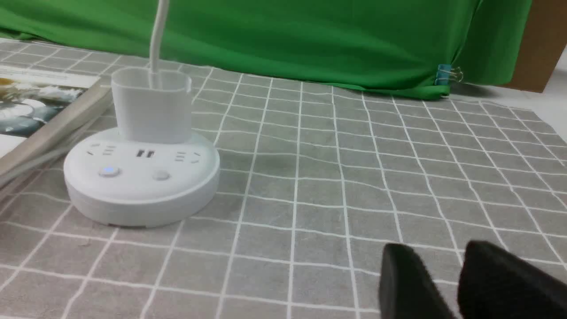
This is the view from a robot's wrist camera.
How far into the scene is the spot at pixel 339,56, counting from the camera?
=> 64.3 cm
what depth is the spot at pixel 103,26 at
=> 63.8 cm
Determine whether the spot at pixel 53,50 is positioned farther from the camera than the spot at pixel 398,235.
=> yes
